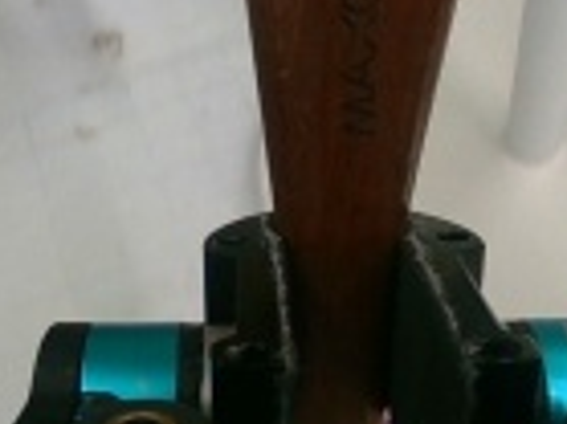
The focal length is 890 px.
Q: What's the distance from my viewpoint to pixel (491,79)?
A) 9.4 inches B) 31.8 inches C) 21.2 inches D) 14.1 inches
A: D) 14.1 inches
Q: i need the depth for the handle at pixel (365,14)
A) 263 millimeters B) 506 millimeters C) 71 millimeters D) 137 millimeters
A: C) 71 millimeters
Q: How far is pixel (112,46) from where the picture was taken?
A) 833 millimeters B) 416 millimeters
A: B) 416 millimeters
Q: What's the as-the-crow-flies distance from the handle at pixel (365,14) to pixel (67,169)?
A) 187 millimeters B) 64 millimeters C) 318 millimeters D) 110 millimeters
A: C) 318 millimeters
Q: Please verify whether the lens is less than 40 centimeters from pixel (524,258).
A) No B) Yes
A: B) Yes
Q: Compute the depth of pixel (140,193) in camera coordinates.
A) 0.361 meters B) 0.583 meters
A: A) 0.361 meters
